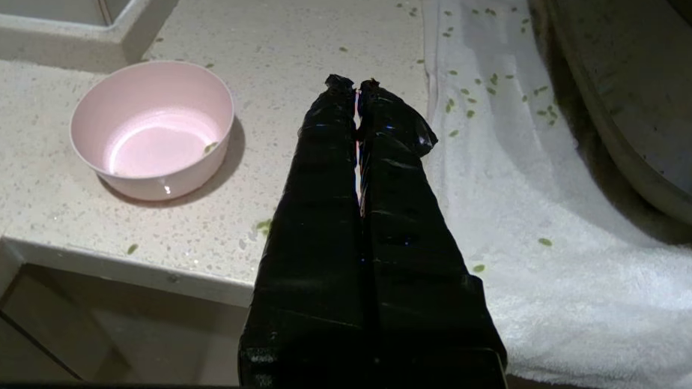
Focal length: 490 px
**Question:** From the white towel at (634,302), in which camera directions and by how much does the pink bowl at (151,120) lie? Left/right, up/down, forward/back please. I need it in cm.
**Answer:** 35.1 centimetres to the left, then 12.5 centimetres up, then 8.9 centimetres forward

**Question:** Is the pink bowl at (151,120) slimmer than 20 centimetres? Return a boolean.
**Answer:** True

